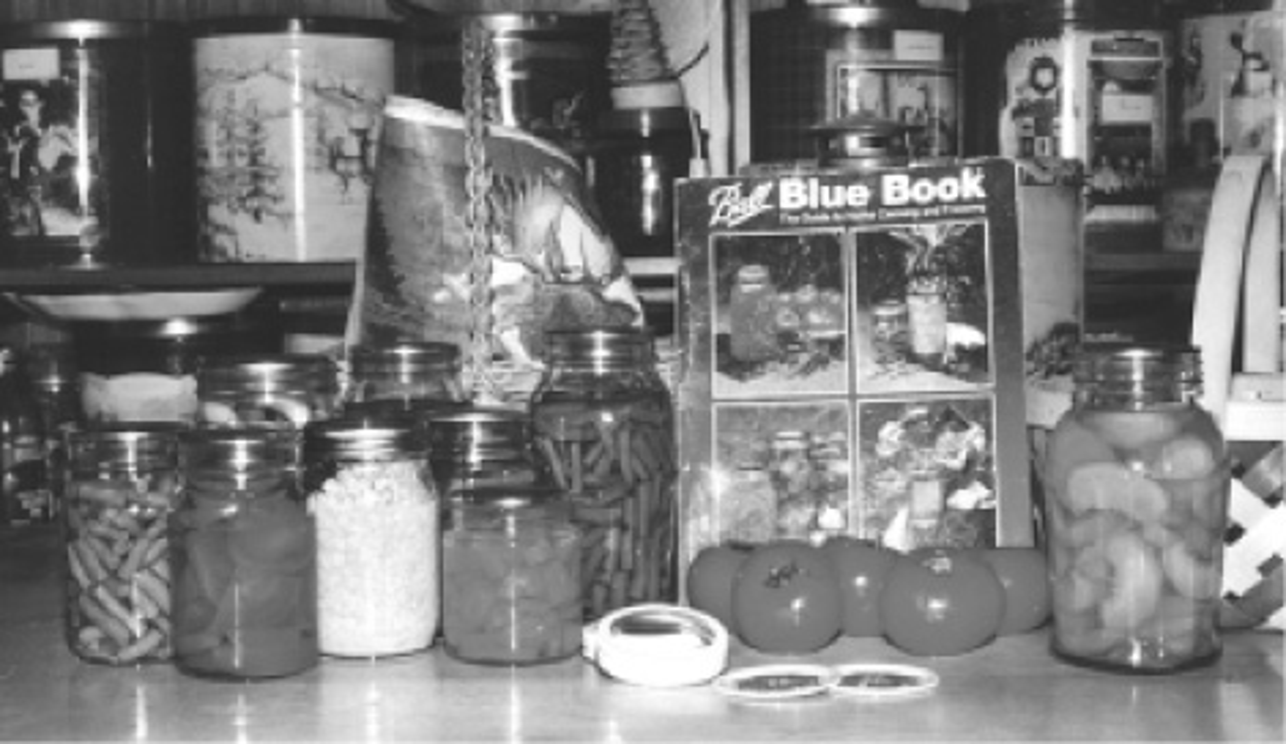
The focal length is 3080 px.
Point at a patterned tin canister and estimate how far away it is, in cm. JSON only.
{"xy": [288, 135], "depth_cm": 242.4}
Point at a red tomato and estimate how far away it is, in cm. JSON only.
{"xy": [939, 603], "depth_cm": 172.6}
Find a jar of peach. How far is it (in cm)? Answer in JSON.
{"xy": [1136, 515], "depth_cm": 165.6}
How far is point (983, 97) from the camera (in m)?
2.479
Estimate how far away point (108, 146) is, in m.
2.442
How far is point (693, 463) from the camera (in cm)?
183.1
